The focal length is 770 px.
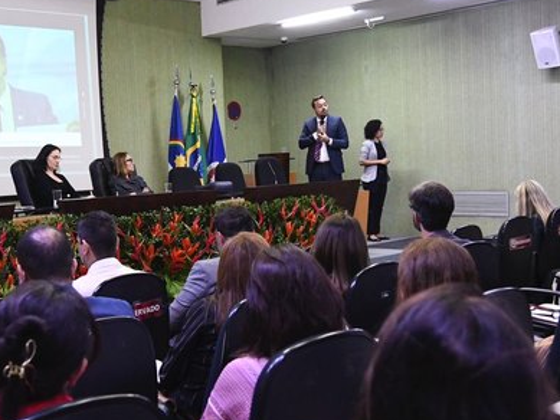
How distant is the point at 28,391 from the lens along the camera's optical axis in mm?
1363

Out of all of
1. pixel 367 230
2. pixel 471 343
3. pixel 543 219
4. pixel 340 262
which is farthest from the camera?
pixel 367 230

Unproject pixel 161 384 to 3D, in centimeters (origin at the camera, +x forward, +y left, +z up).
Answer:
(244, 37, -55)

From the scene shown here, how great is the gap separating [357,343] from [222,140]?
8620 mm

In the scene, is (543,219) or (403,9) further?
(403,9)

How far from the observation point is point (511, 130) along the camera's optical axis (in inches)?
354

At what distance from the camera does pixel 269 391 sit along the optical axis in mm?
1474

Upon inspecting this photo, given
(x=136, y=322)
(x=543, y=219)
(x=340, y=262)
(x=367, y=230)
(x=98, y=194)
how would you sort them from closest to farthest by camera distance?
(x=136, y=322), (x=340, y=262), (x=543, y=219), (x=98, y=194), (x=367, y=230)

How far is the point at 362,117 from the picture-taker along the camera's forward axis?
10406 millimetres

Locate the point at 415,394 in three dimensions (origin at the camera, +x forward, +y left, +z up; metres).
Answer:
(0.81, -0.14, -0.19)

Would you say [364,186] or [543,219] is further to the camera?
[364,186]

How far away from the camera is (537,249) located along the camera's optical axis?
493 cm

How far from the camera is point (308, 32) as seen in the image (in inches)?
413

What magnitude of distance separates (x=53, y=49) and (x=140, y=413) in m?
7.89

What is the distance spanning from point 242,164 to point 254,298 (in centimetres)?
934

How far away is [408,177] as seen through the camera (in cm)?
995

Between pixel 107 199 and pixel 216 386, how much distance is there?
12.4ft

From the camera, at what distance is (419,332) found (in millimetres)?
833

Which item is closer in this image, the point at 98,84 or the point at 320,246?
the point at 320,246

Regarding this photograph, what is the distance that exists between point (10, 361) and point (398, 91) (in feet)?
29.5

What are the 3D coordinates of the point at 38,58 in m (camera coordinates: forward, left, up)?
(8.36, 2.67, 1.68)

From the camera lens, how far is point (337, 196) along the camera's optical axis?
714cm

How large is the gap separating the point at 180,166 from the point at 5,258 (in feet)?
16.1
